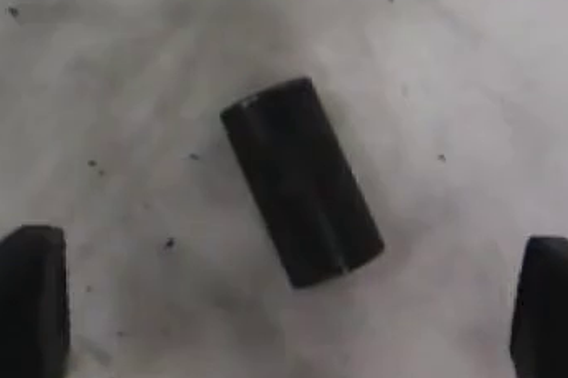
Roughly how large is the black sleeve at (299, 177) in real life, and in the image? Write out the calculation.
Actual span ≈ 3.5 cm
Opposite edges: (260, 90), (342, 274)
Span in pixels = √((342 − 260)² + (274 − 90)²) = 201 px
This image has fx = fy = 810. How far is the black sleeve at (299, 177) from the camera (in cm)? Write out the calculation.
Distance from the camera = focal length × actual span ÷ span in pixels = 810 × 3.5 ÷ 201 = 14.1 cm
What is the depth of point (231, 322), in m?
0.143
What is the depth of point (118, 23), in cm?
14.9
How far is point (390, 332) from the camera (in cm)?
14.8
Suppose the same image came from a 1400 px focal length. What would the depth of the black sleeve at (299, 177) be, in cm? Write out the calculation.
Distance from the camera = focal length × actual span ÷ span in pixels = 1400 × 3.5 ÷ 201 = 24.4 cm
